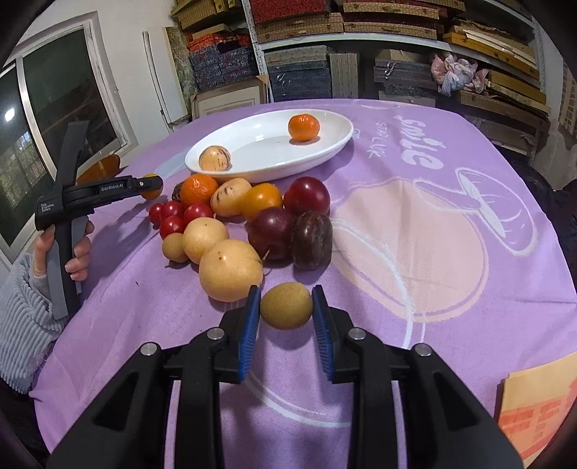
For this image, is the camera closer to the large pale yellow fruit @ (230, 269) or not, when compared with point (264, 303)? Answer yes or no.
no
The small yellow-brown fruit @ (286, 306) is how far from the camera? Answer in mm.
106 mm
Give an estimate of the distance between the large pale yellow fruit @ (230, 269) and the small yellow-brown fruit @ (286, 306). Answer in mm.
49 mm
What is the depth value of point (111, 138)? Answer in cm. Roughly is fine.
102 cm
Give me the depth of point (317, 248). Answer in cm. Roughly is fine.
15 cm
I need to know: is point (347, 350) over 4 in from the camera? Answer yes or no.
no
